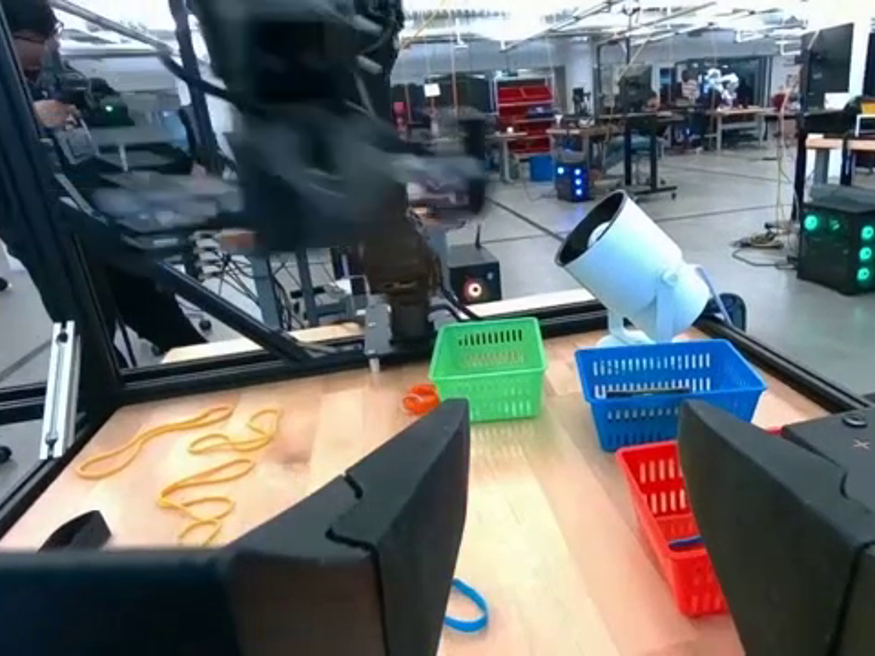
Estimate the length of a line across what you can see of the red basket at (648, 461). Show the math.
Real size ≈ 11.2 cm
Edges: (644, 446), (697, 614)
Apparent size = √((697 - 644)² + (614 - 446)²) = 176 px
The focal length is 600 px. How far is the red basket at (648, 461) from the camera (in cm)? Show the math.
Depth = focal length · real size / apparent size = 600 · 11.2 / 176 = 38.2 cm
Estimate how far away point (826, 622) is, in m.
0.065
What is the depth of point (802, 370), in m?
0.608
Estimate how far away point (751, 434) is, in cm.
8.8
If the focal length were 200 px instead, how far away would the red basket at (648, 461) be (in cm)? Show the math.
Depth = focal length · real size / apparent size = 200 · 11.2 / 176 = 12.7 cm
